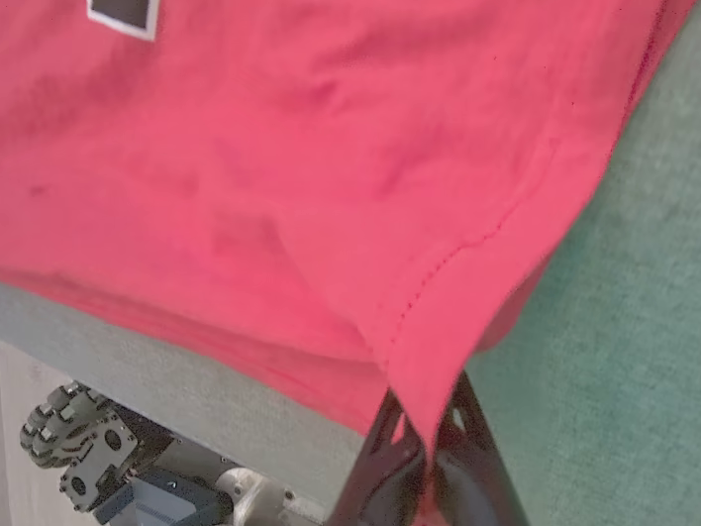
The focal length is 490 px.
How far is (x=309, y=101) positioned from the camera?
0.150 meters

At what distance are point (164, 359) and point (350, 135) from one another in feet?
0.470

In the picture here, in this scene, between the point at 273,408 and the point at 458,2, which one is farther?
the point at 273,408

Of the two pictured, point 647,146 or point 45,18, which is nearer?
point 647,146

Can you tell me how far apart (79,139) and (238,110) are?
0.068 metres

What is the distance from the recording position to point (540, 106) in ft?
0.392

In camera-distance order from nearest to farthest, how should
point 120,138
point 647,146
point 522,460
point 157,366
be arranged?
point 647,146 < point 522,460 < point 120,138 < point 157,366

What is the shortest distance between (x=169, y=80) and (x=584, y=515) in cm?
19.5

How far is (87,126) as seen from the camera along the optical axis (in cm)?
19.2

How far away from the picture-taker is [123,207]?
7.17 inches

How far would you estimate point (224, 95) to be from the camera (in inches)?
6.54

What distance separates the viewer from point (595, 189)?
12.2 centimetres

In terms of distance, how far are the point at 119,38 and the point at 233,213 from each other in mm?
72

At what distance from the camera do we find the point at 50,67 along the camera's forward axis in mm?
193

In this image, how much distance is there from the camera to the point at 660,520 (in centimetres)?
12.7

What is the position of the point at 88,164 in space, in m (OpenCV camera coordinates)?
(-0.091, -0.033, 0.191)

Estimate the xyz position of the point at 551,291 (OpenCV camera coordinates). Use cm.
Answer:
(5.6, 0.8, 13.2)
